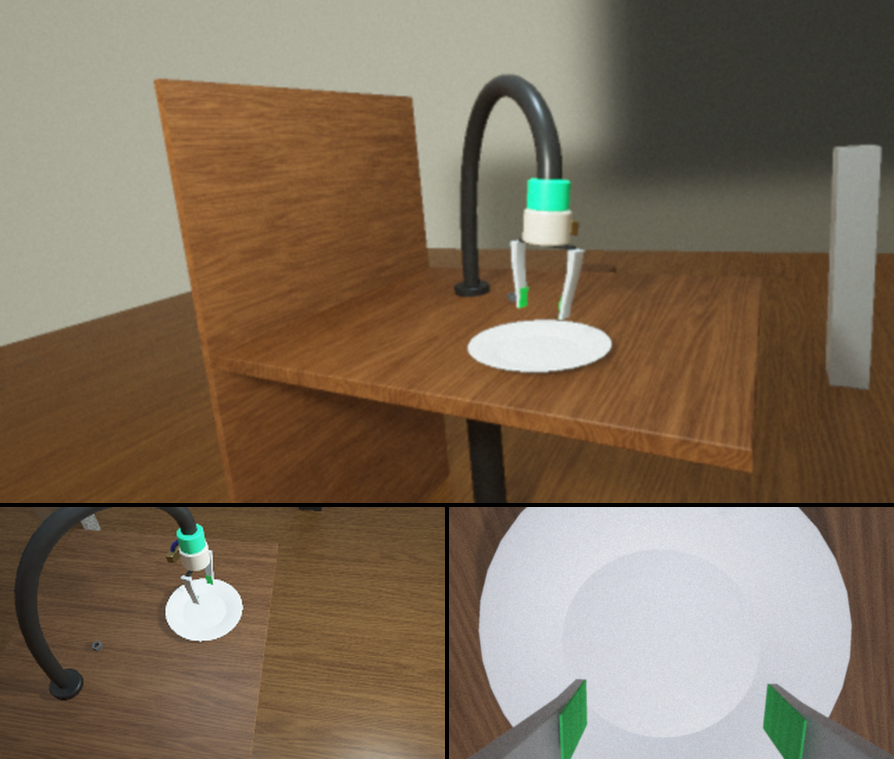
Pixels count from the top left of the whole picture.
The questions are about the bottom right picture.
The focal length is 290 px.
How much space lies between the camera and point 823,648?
0.186 metres

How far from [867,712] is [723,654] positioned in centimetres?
11.4

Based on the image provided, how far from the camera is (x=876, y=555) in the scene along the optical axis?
0.184 m

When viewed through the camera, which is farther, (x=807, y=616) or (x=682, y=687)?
(x=682, y=687)

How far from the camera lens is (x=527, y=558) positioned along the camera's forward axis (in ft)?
0.577

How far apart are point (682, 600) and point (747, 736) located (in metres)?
0.108

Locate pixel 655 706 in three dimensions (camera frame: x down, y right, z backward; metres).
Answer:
(0.055, -0.012, -0.213)

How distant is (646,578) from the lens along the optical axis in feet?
0.615

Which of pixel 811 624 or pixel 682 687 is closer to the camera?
pixel 811 624

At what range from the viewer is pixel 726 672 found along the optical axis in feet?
0.669

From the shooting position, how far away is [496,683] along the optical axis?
0.197m

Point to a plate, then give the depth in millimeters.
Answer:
(665,623), 195 millimeters

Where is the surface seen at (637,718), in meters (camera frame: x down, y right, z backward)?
(0.064, -0.026, -0.216)

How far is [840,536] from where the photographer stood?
18.1 cm

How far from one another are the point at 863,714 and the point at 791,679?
0.220ft

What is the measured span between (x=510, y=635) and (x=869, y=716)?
0.853 feet

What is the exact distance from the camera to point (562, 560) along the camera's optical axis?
0.589ft
